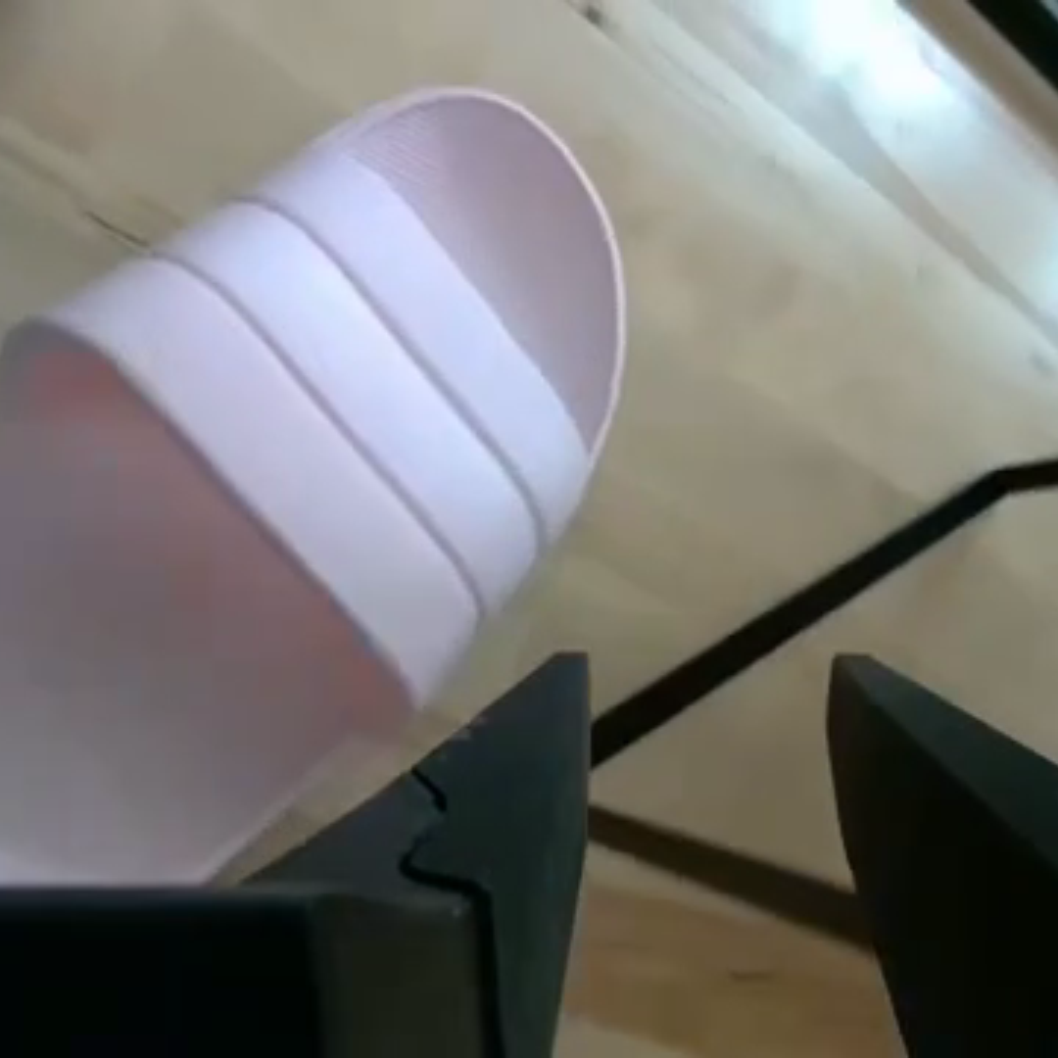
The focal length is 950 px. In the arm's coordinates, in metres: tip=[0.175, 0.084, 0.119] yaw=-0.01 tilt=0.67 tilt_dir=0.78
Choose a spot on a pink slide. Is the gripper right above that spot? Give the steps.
Pink slide: pixel (180, 598)
Going straight down, the gripper lands at: (475, 677)
Gap right in the picture ≈ -0.053 m
Gap up in the picture ≈ 0.015 m
Picture right, in the arm's axes = (cos(yaw), sin(yaw)) = (cos(-0.01), sin(-0.01)) = (1.000, -0.010)
Picture up, in the arm's axes = (-sin(yaw), cos(yaw)) = (0.010, 1.000)
Move = gap right · picture right + gap up · picture up = -0.053 · (1.000, -0.010) + 0.015 · (0.010, 1.000) = (-0.053, 0.016) m
Target = tip + move = (0.175, 0.084) + (-0.053, 0.016) = (0.122, 0.100) m
Length of the move = √((-0.053)² + 0.016²) = 0.055 m
Lined up (within 0.02 m)? 0.055 ≥ 0.02, so no
